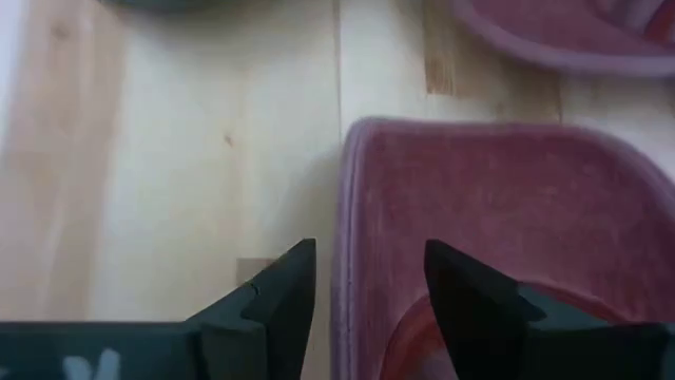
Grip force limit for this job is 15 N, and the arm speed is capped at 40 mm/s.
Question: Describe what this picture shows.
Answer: Two black gripper fingers hover over a light wooden surface, with one at the left of a dusky pink, curved-edged object's rim and the other over the object, and another similarly coloured object is partly visible at the top right.

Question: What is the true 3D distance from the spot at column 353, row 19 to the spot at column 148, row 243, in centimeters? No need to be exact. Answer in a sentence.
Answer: The segment joining the spot at column 353, row 19 and the spot at column 148, row 243 has a length of 14 cm.

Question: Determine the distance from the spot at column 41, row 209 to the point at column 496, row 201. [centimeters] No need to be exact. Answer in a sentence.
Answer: Measured in 3D, the distance from the spot at column 41, row 209 to the point at column 496, row 201 is 18 cm.

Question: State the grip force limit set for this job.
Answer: The grip force limit is 15 N.

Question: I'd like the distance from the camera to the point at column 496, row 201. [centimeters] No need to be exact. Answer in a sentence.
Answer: The depth at the point at column 496, row 201 is 15 cm.

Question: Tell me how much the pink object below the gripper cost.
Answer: I can't tell its price from the photo.

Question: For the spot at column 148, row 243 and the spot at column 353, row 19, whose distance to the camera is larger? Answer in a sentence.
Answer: In this photo, of the spot at column 148, row 243 and the spot at column 353, row 19, the more distant one is the spot at column 353, row 19.

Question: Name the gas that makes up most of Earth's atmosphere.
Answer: Nitrogen makes up most of Earth's atmosphere.

